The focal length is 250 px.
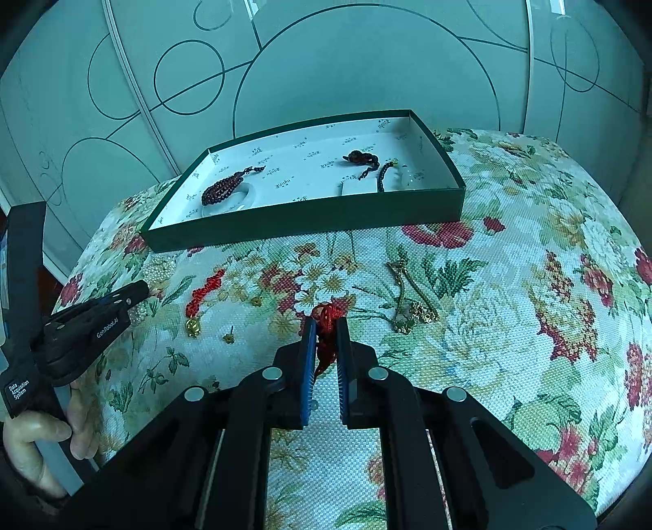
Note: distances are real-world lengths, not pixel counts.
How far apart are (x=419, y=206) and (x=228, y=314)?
17.0cm

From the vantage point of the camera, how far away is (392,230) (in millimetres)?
203

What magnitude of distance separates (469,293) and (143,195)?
1.864 feet

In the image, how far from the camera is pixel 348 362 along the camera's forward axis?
0.284 feet

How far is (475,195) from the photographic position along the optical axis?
21.2 cm

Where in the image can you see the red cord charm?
(326, 332)

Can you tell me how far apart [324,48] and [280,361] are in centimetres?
41.0

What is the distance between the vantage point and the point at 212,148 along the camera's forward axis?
360 millimetres

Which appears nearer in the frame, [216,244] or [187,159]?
[216,244]

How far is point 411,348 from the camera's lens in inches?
5.41

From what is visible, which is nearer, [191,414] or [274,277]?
[191,414]

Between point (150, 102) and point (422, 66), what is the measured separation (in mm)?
494

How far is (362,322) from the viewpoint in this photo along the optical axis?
156 millimetres

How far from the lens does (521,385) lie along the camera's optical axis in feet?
0.336

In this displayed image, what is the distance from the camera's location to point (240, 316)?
0.176m

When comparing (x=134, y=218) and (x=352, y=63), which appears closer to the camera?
(x=352, y=63)

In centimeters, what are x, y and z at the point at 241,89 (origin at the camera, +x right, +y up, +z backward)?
(-14.2, 29.1, -33.0)

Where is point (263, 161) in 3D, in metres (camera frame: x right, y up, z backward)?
(-0.092, 0.148, -0.339)
